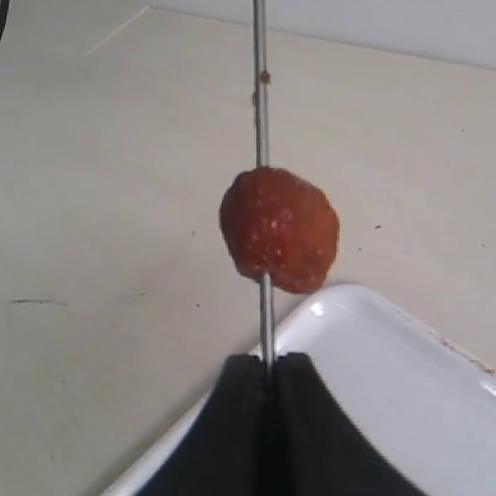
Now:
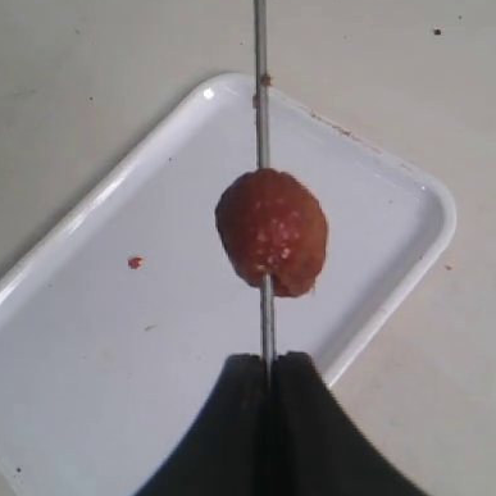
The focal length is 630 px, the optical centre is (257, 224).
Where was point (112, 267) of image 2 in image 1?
out of view
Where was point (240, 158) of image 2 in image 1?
[354, 391]
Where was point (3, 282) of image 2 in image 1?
out of view
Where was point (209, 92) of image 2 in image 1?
[321, 307]
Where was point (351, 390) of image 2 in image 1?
out of view
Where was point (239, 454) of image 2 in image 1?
on the gripper
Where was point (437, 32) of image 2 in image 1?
out of view
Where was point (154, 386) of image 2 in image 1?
out of view
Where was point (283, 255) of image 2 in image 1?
moved
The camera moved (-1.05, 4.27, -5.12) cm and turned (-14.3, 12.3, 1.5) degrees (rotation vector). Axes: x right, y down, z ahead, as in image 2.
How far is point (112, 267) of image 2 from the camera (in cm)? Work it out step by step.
Match in image 1: out of view, so can't triangulate
Estimated depth ≈ 37.4 cm
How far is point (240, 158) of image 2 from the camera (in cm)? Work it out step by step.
Match in image 1: (354, 391)
Lens distortion: small
Without the rotation = (354, 391) rotated by (14.3, -12.3, -1.5) degrees = (218, 228)
Parallax in y = 228 − 158 = 70 px
Pixels from centre = 228 − 224 = 4 px
Depth = (focal length × move down − pixels from centre × move ahead) / parallax = (630 × 4.27 − 4 × (-5.12)) / 70 = (2690.1 − (-20.48)) / 70 = 2710.58 / 70 = 38.7 cm
